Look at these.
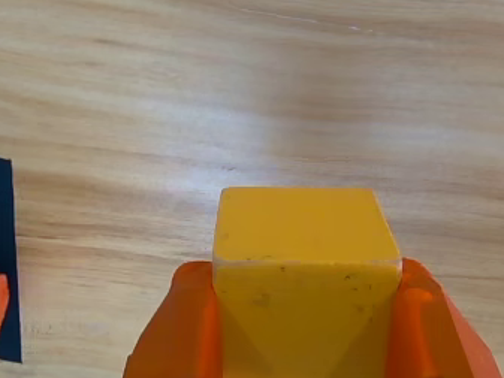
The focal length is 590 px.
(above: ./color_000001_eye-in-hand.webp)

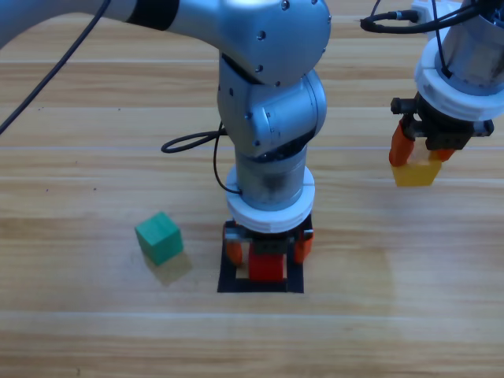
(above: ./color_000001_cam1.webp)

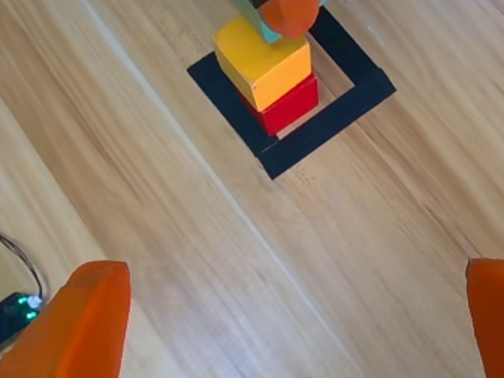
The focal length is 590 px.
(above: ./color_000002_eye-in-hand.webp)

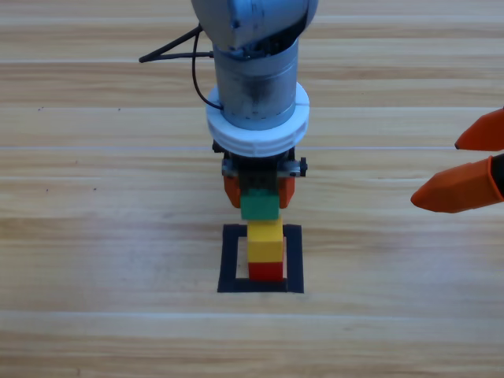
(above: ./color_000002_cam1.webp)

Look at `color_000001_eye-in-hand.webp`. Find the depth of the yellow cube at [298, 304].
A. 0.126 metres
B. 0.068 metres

A.

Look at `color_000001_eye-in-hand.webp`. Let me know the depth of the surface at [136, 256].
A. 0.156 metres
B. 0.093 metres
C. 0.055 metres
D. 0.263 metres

D.

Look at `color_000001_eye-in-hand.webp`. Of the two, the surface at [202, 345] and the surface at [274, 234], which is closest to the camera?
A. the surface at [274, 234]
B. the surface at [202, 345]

B.

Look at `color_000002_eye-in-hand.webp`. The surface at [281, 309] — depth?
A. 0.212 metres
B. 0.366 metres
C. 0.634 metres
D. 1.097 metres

B.

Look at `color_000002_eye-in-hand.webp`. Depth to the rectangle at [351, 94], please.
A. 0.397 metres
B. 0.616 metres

A.

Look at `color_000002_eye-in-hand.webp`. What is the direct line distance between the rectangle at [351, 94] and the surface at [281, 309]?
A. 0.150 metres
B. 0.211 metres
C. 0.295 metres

A.

